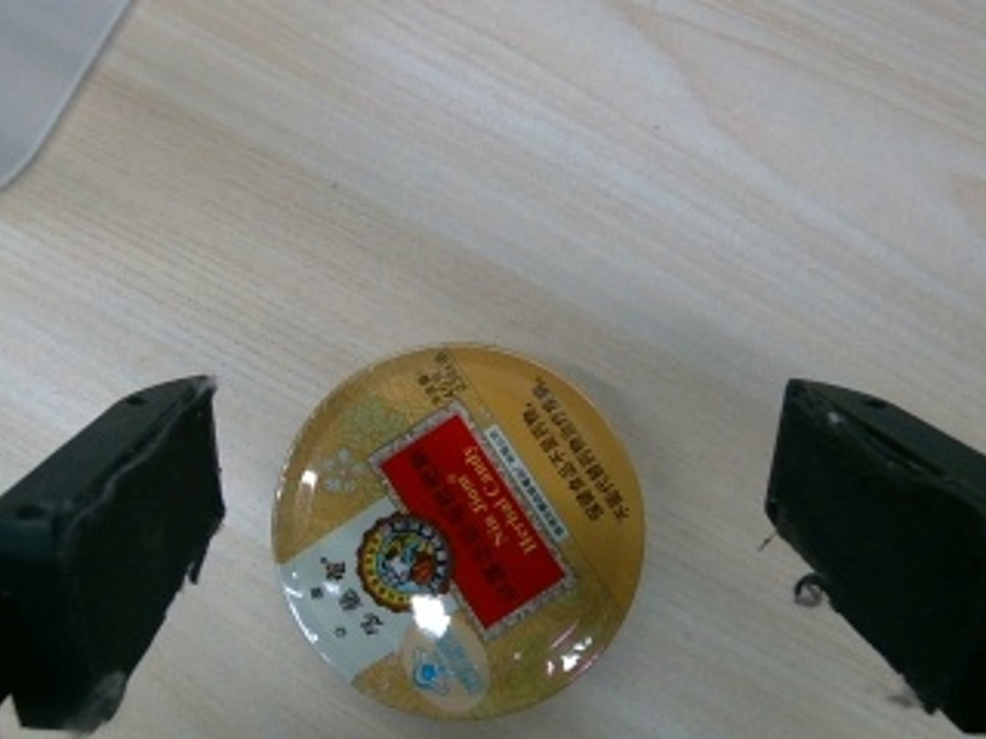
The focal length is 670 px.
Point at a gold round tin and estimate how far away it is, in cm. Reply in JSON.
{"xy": [457, 524], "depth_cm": 12.8}
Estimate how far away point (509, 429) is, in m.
0.13
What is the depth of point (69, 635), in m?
0.06
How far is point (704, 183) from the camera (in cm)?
15.4
